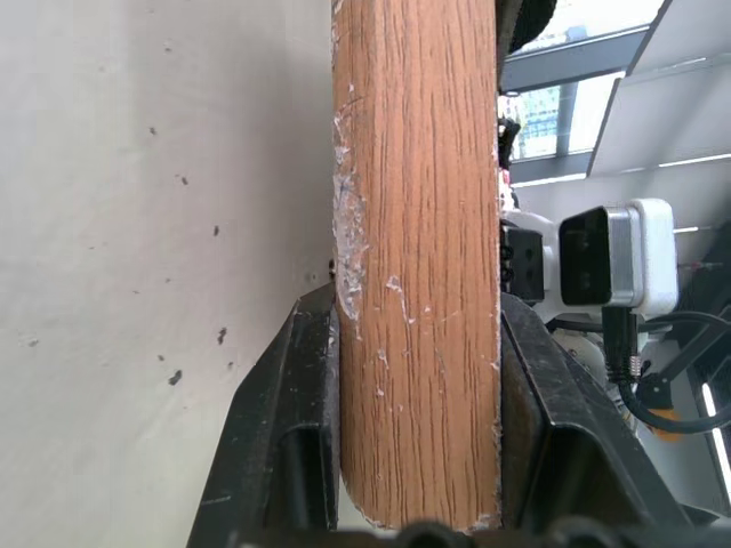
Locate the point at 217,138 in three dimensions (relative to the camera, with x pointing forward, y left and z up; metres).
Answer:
(0.127, 0.042, 0.039)

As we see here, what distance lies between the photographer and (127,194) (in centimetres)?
9.9

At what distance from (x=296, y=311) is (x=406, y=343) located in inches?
0.98

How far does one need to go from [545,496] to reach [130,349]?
0.085 m

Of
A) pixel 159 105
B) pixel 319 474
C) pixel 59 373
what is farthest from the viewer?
pixel 159 105

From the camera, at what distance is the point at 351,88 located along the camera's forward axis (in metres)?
0.075

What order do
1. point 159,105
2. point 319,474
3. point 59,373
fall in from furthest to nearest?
point 159,105 > point 59,373 > point 319,474

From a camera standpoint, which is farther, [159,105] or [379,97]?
[159,105]

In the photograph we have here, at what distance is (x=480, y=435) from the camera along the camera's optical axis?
0.227 feet

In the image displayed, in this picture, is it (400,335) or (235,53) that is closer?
(400,335)

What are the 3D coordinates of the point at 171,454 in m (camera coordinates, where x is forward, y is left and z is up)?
(0.105, 0.046, -0.042)

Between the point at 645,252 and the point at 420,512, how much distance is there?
16.0cm

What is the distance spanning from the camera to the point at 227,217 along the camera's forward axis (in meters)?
0.129

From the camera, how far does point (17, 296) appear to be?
76 mm

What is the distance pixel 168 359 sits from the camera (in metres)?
0.107

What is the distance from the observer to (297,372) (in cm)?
6.7

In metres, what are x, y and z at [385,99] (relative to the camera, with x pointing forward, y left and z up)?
(0.071, -0.003, 0.028)

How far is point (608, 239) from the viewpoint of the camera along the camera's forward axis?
18.6 cm

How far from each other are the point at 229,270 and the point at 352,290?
0.221 ft

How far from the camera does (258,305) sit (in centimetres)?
14.0

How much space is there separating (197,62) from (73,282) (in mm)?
70

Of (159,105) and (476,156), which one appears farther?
(159,105)

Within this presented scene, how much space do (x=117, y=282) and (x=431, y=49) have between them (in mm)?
77
